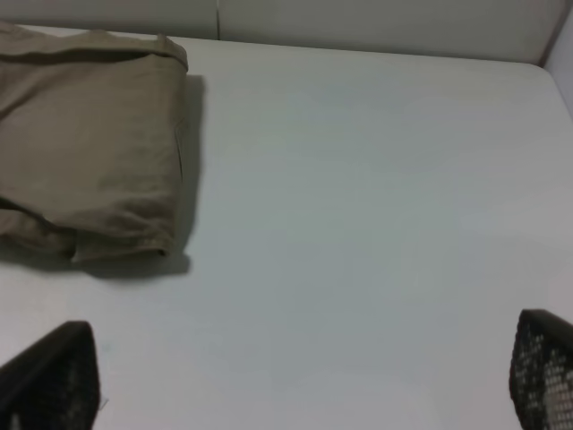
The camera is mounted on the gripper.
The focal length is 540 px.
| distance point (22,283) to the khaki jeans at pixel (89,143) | 135mm |
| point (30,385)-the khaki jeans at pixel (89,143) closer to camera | point (30,385) |
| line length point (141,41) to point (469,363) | 440mm |
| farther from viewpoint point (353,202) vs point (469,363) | point (353,202) |
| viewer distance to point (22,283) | 421mm |
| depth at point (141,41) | 567mm |
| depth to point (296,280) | 441mm |
